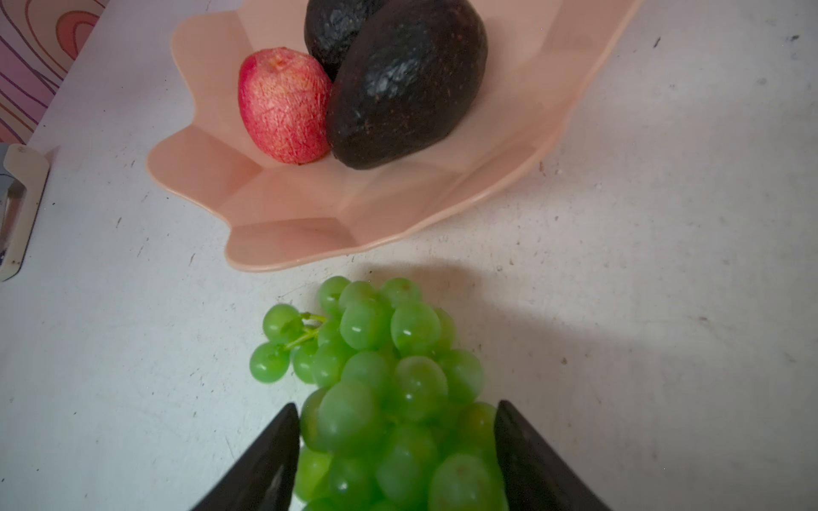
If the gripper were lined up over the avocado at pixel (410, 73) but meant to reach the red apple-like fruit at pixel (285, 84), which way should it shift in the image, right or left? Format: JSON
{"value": "left"}
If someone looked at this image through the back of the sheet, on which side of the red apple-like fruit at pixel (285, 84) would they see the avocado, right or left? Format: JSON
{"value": "left"}
